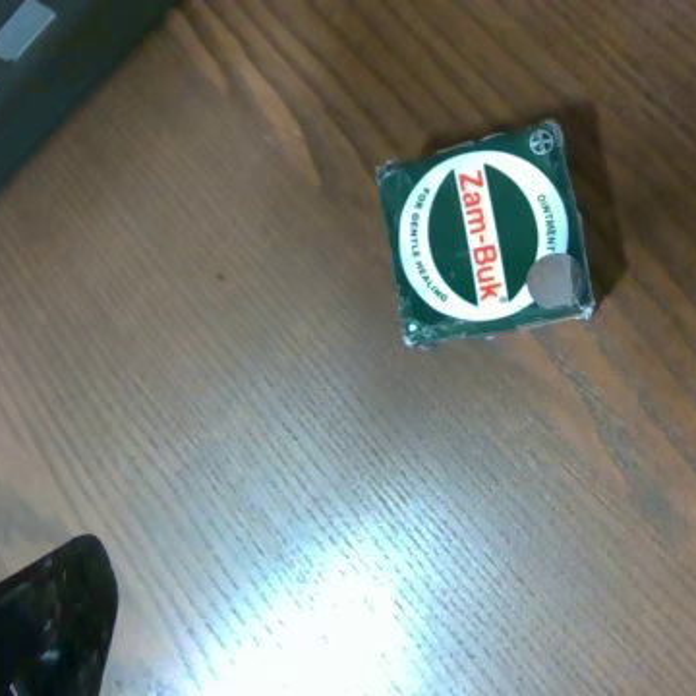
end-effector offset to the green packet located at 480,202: right by 2 cm, up by 3 cm and forward by 14 cm
